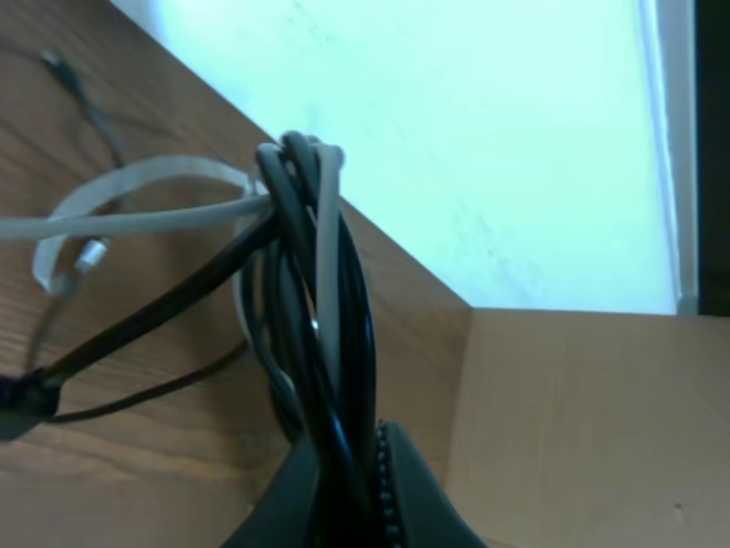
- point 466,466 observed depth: 89.9 centimeters.
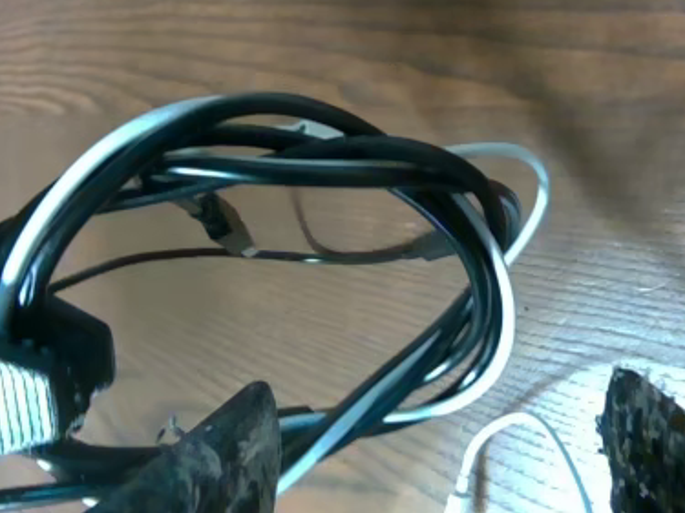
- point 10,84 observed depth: 57.5 centimeters.
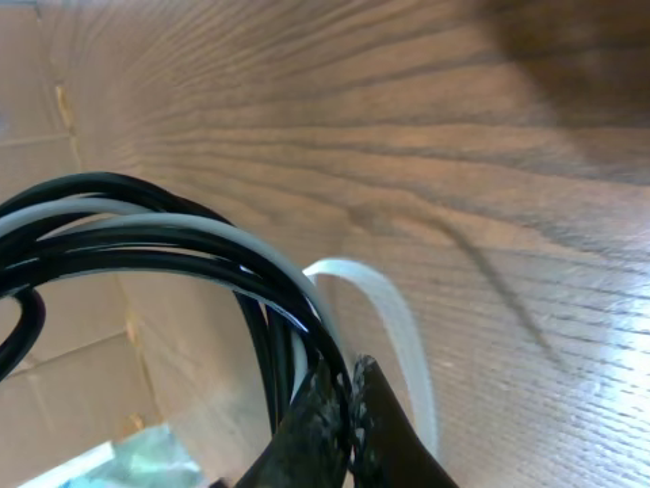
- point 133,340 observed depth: 88.9 centimeters.
